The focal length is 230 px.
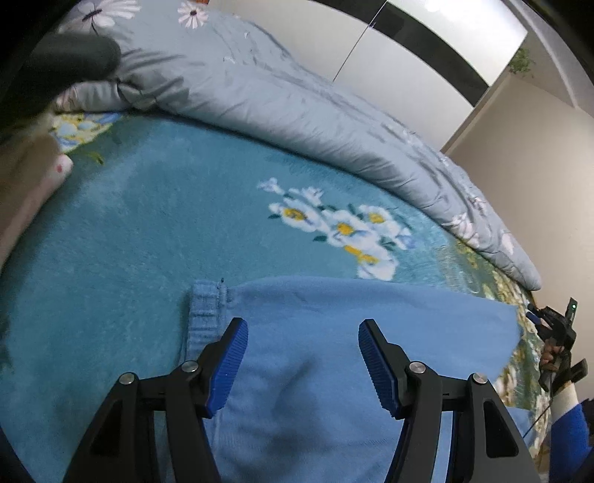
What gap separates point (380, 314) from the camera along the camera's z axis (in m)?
0.212

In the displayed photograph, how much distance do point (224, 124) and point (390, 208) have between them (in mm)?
296

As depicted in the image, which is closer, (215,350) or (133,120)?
(215,350)

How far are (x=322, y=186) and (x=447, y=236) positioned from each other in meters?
0.303

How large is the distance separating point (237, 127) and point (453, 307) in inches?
16.24

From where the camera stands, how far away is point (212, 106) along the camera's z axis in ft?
0.842

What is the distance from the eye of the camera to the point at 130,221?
155 millimetres

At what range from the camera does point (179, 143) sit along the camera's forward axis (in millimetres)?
237

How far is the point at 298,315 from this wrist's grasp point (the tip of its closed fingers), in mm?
35

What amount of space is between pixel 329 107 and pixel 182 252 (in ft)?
1.767

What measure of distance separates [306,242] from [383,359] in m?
0.164

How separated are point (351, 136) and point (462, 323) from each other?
35.2cm

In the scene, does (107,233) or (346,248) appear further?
(346,248)

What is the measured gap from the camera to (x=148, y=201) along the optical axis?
174mm

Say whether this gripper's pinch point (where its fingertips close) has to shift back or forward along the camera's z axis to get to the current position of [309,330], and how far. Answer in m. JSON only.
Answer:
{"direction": "forward", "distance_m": 0.030}

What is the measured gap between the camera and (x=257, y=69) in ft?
1.888

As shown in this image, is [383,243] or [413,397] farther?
[383,243]

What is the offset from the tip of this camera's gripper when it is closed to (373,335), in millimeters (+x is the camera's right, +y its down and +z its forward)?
(34, -1, -33)

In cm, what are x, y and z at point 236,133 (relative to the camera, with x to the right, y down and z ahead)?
(-9.7, -19.4, 29.9)

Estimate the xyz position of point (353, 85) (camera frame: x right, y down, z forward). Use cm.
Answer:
(37.3, -122.0, 120.5)

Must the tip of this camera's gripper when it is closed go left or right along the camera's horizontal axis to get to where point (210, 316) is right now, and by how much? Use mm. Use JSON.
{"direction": "left", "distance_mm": 56}

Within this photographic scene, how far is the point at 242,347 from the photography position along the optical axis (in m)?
0.110

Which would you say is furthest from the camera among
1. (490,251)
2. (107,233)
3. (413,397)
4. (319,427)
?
(490,251)

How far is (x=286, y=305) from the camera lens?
16.3cm

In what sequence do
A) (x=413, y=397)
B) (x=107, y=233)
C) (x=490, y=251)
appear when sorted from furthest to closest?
(x=490, y=251)
(x=107, y=233)
(x=413, y=397)

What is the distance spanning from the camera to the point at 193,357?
0.372 ft

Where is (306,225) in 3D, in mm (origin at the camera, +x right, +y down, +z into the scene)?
(7, -39, 247)
